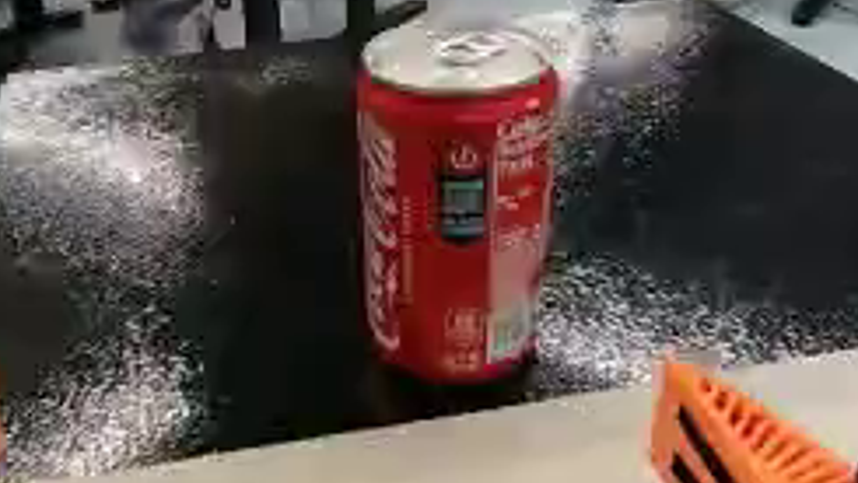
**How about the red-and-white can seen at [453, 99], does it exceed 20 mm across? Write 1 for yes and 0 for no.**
1

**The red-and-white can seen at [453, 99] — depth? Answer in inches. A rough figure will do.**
9 in

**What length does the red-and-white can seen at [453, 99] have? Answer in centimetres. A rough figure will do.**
11 cm

